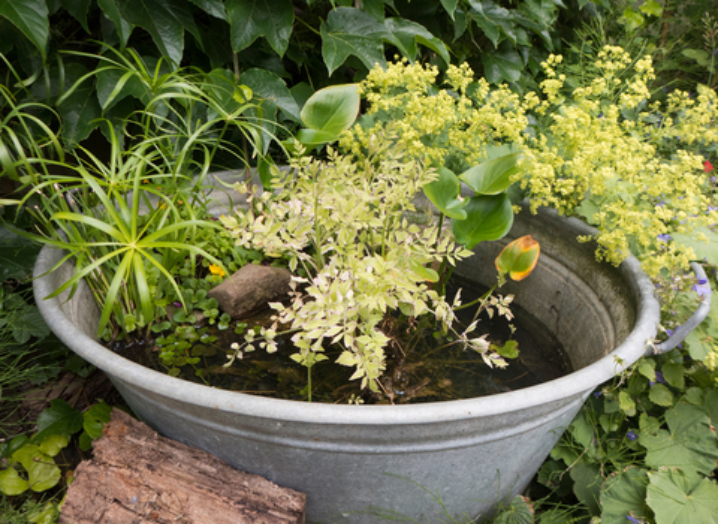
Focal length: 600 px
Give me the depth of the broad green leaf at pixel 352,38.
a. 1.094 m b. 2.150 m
a.
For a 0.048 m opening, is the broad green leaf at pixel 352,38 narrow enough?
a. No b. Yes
a.
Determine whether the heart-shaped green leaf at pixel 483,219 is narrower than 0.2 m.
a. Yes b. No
a.
